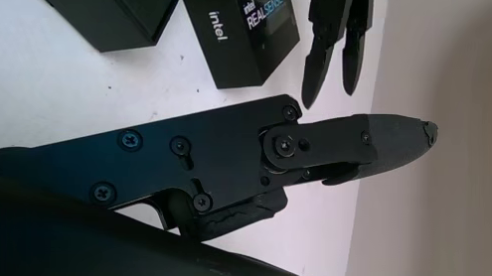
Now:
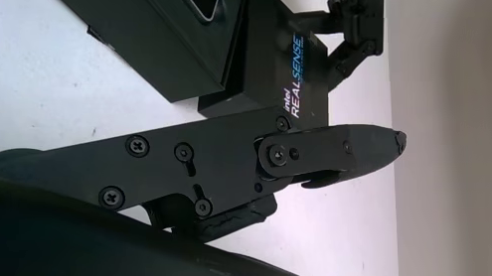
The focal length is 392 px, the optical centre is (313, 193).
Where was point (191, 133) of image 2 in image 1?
on the gripper
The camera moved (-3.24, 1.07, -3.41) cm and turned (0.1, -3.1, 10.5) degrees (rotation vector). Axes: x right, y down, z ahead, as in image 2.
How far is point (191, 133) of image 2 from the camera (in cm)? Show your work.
In image 1: it moves with the camera, so can't triangulate
Depth ≈ 7.7 cm
